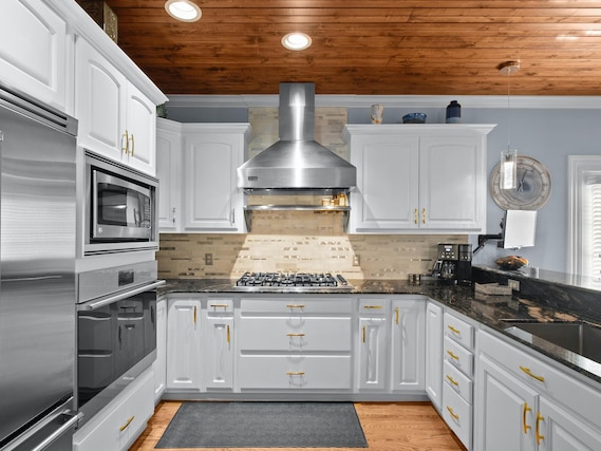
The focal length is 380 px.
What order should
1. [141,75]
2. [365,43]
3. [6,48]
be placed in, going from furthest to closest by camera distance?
[365,43] → [141,75] → [6,48]

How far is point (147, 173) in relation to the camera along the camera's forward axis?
88.9 inches

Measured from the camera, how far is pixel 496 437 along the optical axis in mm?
1820

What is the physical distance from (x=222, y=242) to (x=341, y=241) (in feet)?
3.66

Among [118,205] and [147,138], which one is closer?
[118,205]

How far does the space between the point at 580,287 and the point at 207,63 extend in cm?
282

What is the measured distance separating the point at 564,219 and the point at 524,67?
1.54 meters

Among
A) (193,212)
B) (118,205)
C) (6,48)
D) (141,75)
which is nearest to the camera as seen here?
(6,48)

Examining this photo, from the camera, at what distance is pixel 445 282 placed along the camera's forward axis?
331 centimetres

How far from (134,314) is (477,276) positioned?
105 inches

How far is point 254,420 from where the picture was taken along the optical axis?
263 cm

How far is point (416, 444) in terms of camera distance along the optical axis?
239 cm

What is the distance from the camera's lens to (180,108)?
11.8ft

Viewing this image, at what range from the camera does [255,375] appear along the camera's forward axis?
2866 mm

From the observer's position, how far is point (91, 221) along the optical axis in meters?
1.54

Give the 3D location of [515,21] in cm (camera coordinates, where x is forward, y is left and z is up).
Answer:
(228, -129, 122)

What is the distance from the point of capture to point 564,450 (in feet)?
4.47

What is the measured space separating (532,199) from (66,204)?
3.76 meters

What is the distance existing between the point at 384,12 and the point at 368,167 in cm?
128

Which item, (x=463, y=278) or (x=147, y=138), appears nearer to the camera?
(x=147, y=138)

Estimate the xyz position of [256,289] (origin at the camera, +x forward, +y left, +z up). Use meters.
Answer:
(2.87, 0.34, -0.49)

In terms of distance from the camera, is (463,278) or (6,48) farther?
(463,278)

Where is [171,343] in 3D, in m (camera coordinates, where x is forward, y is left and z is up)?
(2.87, 0.98, -0.90)
